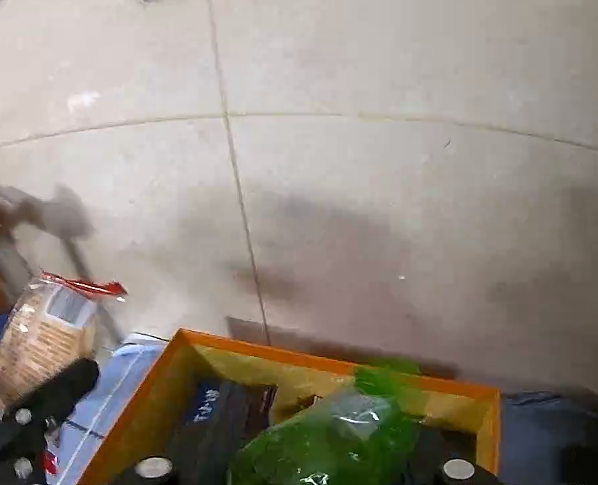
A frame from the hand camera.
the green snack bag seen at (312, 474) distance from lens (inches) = 3.0
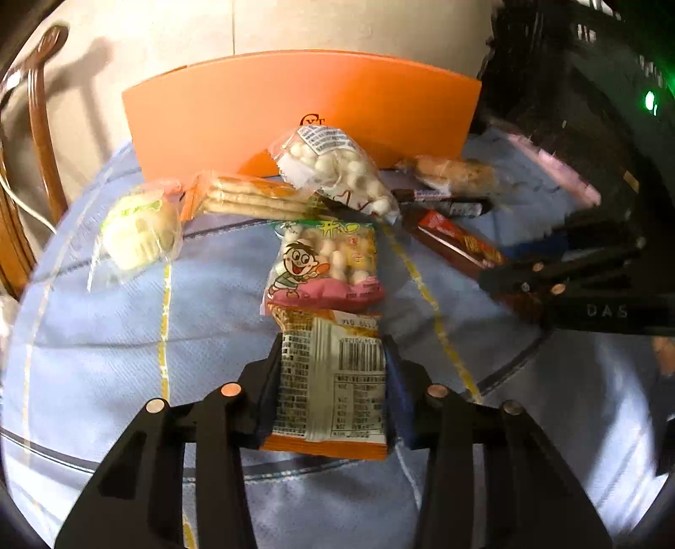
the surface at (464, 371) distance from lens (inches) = 4.9
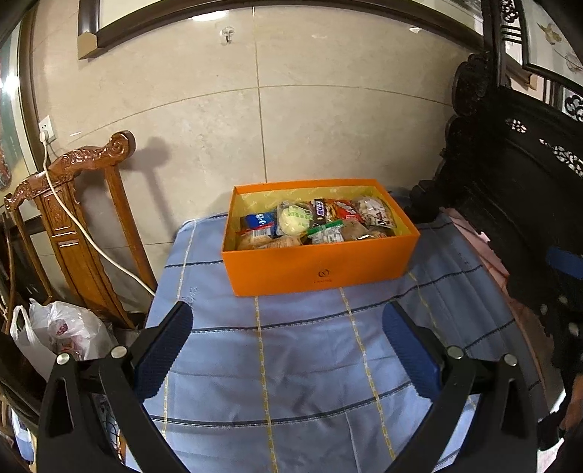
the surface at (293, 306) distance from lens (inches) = 14.7
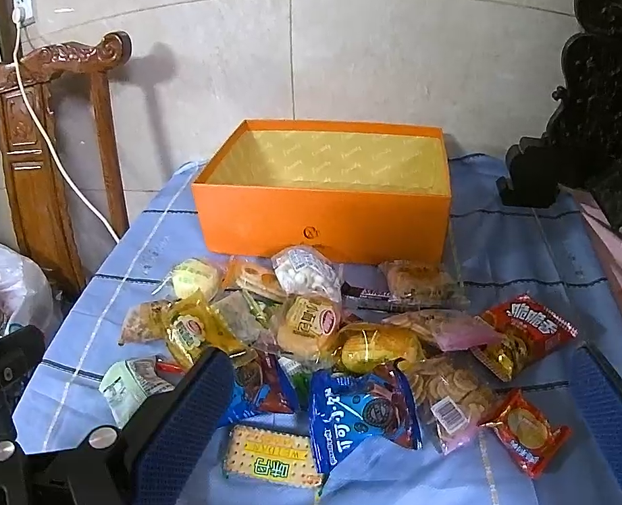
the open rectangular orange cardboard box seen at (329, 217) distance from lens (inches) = 19.4
